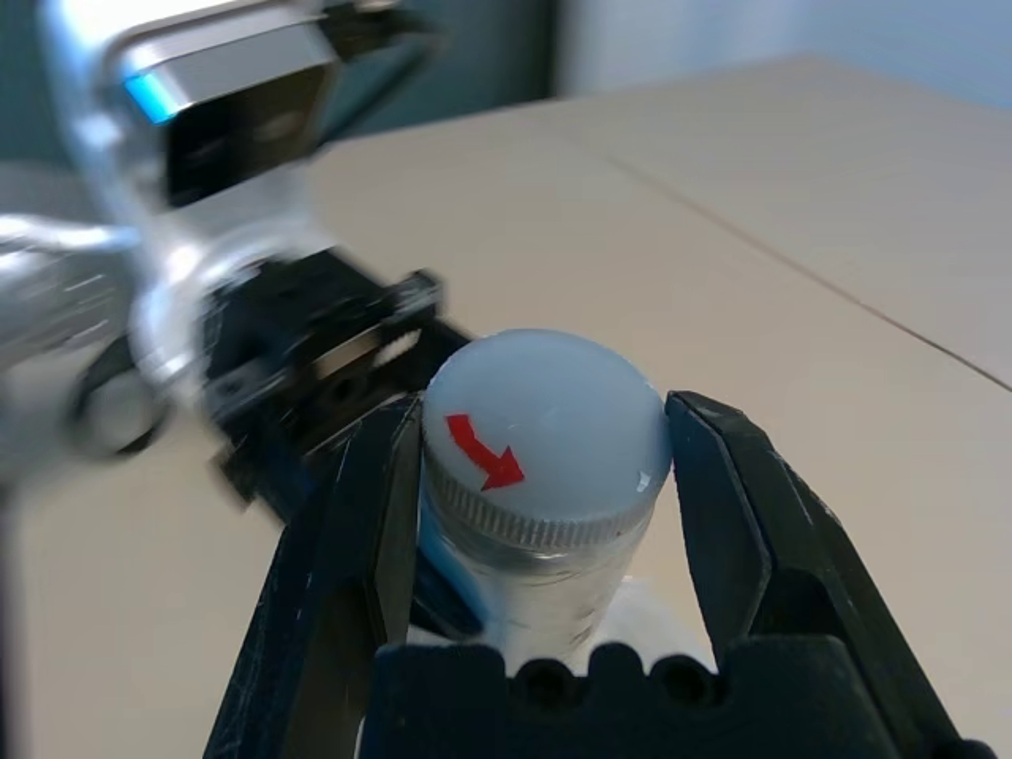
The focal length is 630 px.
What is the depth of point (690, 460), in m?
0.115
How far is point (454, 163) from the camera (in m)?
0.733
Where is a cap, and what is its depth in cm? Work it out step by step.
Position in the image: (546, 430)
Endpoints: (424, 438), (666, 438)
Span in pixels = 666 − 424 = 242 px
Physical span ≈ 4.8 cm
Distance from the camera = focal length × physical span ÷ span in pixels = 630 × 4.8 ÷ 242 = 12.5 cm
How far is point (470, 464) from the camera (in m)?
0.121
